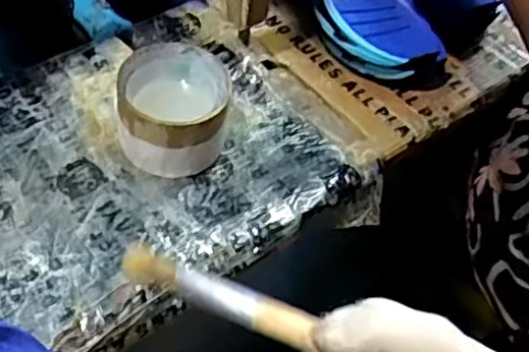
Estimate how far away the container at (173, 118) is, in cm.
47.0
